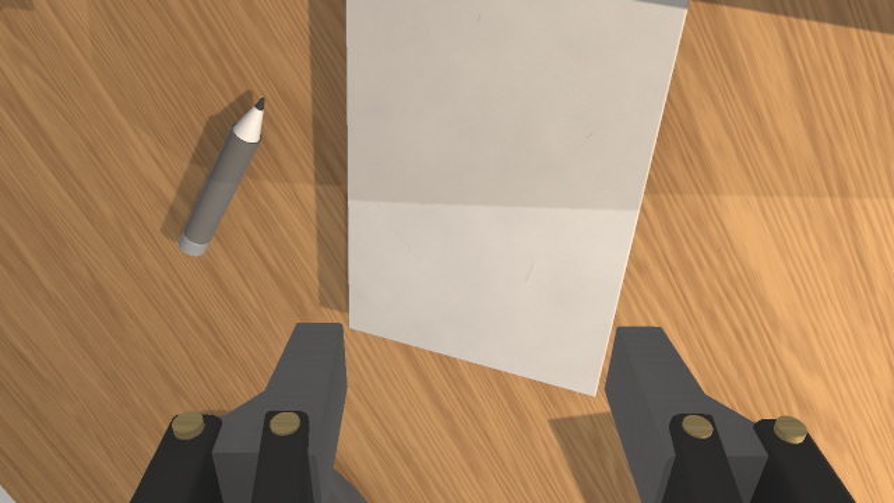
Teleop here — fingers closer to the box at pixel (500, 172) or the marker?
box

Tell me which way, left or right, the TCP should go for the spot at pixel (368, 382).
left

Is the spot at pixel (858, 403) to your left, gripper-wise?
no

